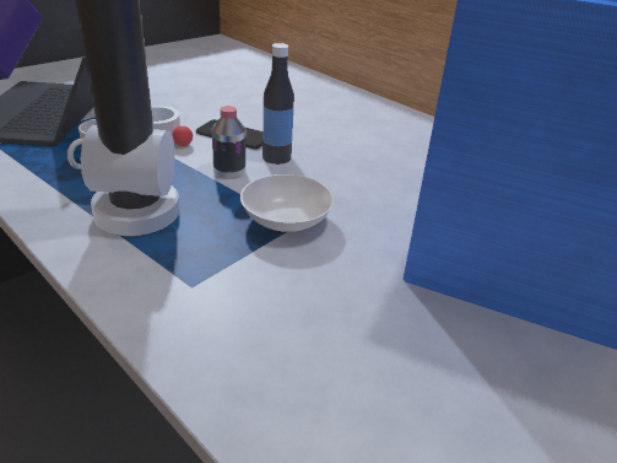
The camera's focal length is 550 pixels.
(1) How far off is the laptop at pixel column 32, row 113 from the bottle at pixel column 277, row 109, in millimeters? Reply in plain English.
Solution: Straight-line distance, the bottle at pixel column 277, row 109 to the laptop at pixel column 32, row 113: 573 mm.
(2) depth from camera for the laptop at pixel column 32, row 113
(in millimeters) Answer in a sentence.
Solution: In camera coordinates, the laptop at pixel column 32, row 113 has a depth of 1201 mm.
(3) Tell me how far it is between the bowl at pixel column 286, row 202 and the surface at column 126, row 95. (in millimeters) Answer in a sentence.
Solution: The Euclidean distance from the bowl at pixel column 286, row 202 to the surface at column 126, row 95 measures 330 mm.
